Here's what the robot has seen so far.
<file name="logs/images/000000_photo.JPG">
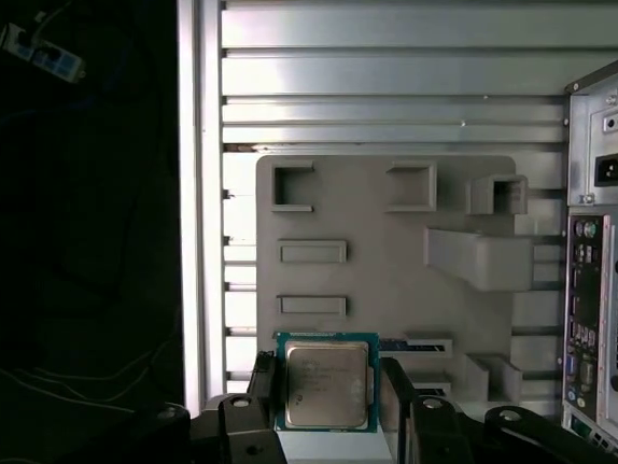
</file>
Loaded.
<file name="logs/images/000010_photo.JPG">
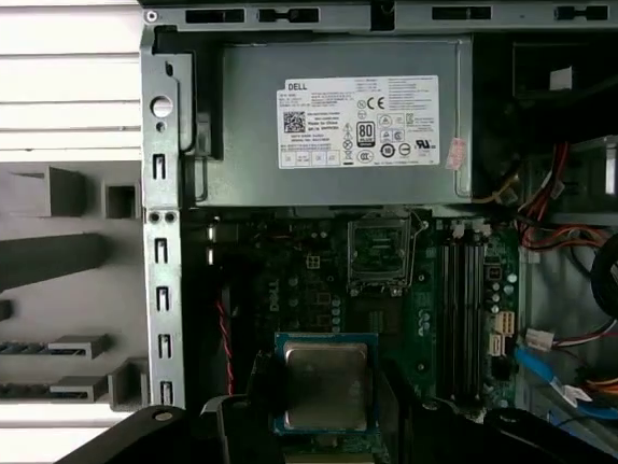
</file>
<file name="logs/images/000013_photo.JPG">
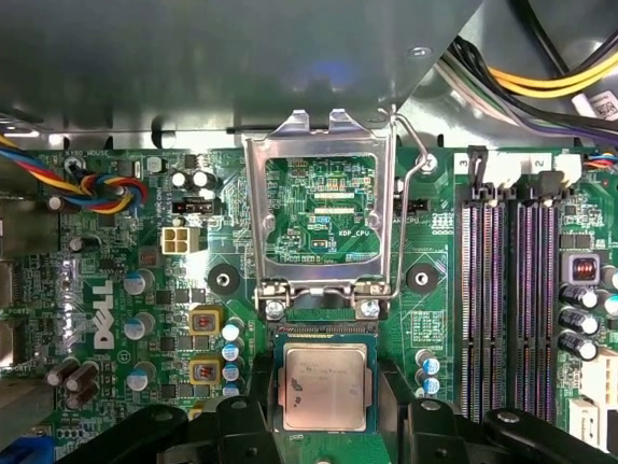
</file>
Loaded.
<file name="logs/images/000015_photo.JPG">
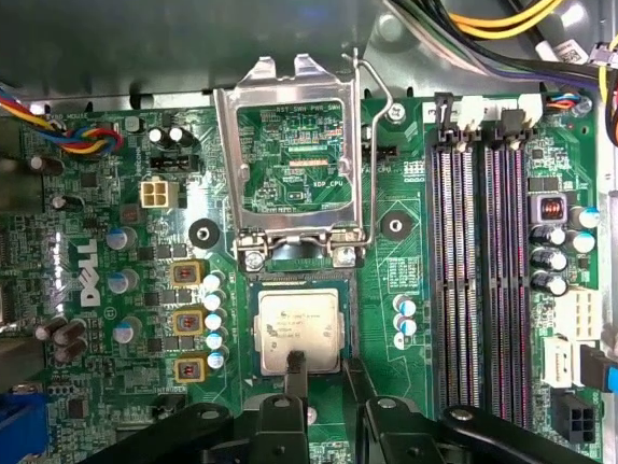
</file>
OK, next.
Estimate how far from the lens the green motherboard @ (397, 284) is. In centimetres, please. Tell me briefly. The depth of the green motherboard @ (397, 284) is 16.8 centimetres.
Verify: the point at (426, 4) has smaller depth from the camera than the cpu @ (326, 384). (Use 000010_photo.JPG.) No
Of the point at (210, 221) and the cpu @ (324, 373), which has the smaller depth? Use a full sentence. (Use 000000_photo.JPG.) Weighing the point at (210, 221) against the cpu @ (324, 373) for camera distance, the nearer is the cpu @ (324, 373).
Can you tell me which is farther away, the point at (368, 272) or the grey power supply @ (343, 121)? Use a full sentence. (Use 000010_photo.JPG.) From the camera's viewpoint, the farther of the point at (368, 272) and the grey power supply @ (343, 121) is the point at (368, 272).
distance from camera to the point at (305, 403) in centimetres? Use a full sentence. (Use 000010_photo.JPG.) The point at (305, 403) lies at roughly 15.2 centimetres from the camera.
